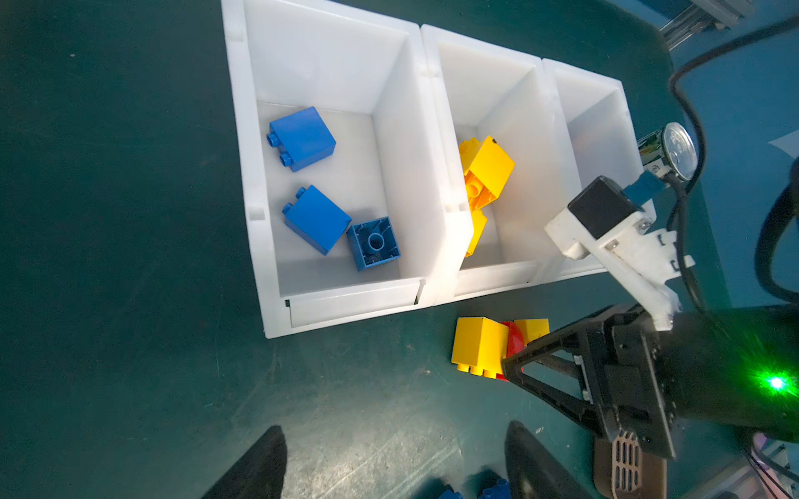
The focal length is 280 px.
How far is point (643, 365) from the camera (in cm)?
14.7
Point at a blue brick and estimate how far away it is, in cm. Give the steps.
Pixel: (370, 238)
Edge pixels: (351, 249), (394, 235)
Size in pixels = √((394 − 351)² + (249 − 235)²) = 45 px
Real size ≈ 3.6 cm
Depth = focal length × real size / size in pixels = 280 × 3.6 / 45 = 22.4 cm
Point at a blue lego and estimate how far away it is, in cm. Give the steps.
Pixel: (303, 141)
Edge pixels: (278, 149), (326, 126)
Size in pixels = √((326 − 278)² + (149 − 126)²) = 53 px
Real size ≈ 4.0 cm
Depth = focal length × real size / size in pixels = 280 × 4.0 / 53 = 21.1 cm
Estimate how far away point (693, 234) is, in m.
0.459
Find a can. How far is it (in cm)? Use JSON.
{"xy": [667, 149], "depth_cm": 34.8}
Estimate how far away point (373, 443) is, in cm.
21.1
